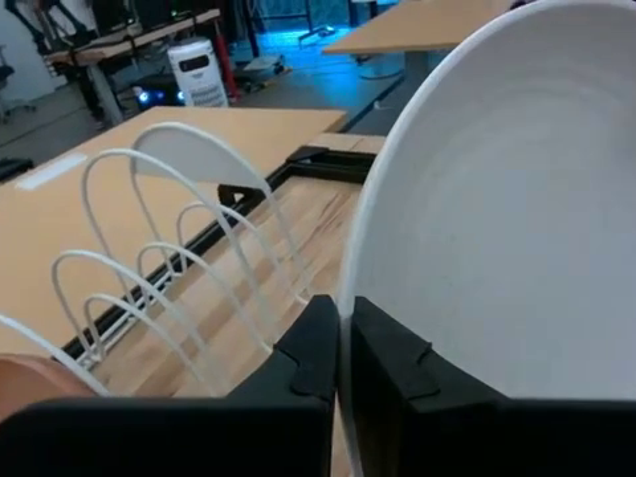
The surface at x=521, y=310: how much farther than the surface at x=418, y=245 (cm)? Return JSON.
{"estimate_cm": 2.2}
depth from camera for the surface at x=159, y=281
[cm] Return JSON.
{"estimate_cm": 54.7}
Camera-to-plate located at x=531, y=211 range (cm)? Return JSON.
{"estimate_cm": 16.1}
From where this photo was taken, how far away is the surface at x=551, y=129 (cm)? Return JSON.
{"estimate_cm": 15.8}
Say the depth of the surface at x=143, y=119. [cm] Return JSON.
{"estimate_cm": 134.5}
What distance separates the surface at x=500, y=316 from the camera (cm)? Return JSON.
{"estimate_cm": 15.8}
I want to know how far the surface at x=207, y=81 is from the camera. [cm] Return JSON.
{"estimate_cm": 164.8}
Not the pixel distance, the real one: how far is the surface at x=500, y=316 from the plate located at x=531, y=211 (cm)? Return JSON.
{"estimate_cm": 4.0}
